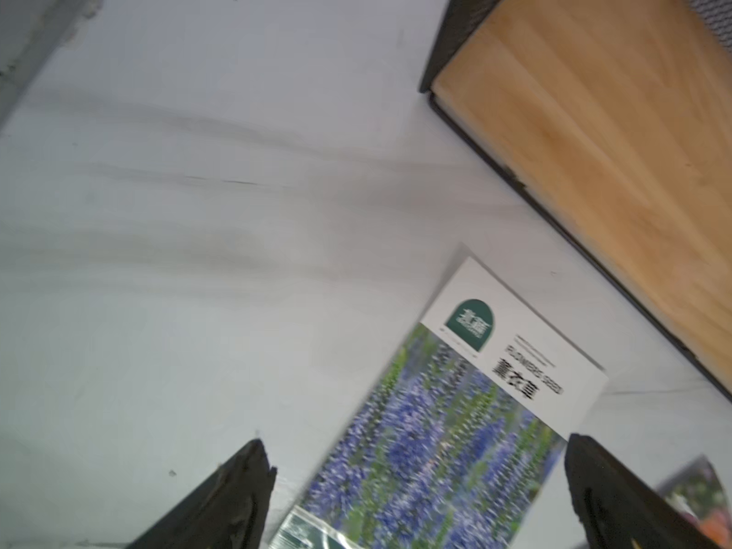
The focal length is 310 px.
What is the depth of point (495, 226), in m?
0.177
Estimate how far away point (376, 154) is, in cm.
16.6
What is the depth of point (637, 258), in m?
0.185
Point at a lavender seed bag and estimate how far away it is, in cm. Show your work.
Position in the image: (436, 438)
Endpoints: (366, 398), (528, 509)
Size in pixels = √((528 - 366)² + (509 - 398)²) = 196 px
True size ≈ 11.4 cm
Depth = focal length · true size / size in pixels = 310 · 11.4 / 196 = 18.0 cm
